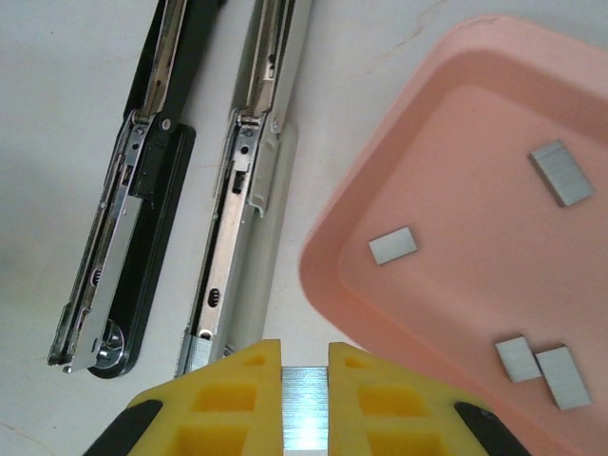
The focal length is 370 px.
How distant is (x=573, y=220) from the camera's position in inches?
6.26

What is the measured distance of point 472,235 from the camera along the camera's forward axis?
170mm

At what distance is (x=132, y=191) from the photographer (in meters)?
0.19

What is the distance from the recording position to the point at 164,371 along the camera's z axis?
210 millimetres

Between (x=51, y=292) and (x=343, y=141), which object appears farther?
(x=51, y=292)

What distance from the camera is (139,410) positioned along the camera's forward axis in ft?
0.20

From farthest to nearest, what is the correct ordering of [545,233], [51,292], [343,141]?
[51,292] → [343,141] → [545,233]

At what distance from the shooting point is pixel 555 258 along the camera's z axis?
0.16 m

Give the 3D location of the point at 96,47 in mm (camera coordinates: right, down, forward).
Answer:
(-135, -118, 243)

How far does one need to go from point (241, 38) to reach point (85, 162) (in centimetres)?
12.7

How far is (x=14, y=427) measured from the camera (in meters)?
0.24

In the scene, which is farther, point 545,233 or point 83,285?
point 83,285

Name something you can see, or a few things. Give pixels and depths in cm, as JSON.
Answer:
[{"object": "white bar", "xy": [249, 218], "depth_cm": 18.1}, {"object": "pink tray", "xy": [361, 285], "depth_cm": 18.2}, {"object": "black bar", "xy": [142, 218], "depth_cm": 20.7}]

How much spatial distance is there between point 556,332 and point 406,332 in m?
0.06

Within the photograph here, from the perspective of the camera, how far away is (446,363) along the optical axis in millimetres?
168

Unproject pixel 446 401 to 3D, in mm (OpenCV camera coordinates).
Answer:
(25, 30, 64)

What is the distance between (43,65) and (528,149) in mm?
304

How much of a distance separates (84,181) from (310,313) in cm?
16.8
